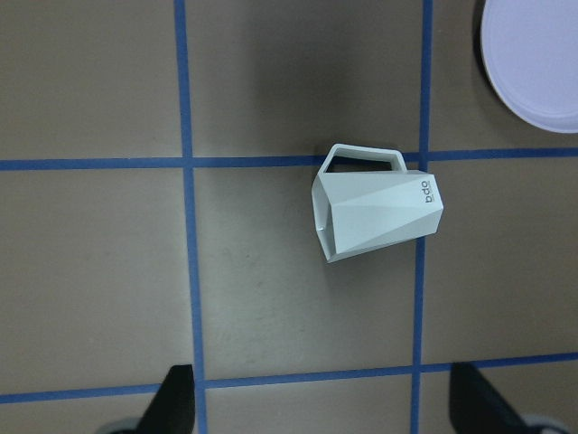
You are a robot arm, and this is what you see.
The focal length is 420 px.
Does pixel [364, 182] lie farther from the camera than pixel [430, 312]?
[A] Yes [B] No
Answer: [B] No
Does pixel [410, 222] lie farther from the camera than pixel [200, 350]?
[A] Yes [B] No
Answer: [B] No
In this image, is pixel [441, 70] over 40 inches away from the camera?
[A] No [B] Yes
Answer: [A] No
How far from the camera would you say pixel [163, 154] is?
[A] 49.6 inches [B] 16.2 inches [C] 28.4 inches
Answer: [B] 16.2 inches
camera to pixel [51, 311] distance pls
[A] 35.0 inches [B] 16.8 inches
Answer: [B] 16.8 inches
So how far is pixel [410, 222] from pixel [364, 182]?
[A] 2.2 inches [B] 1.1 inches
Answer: [A] 2.2 inches
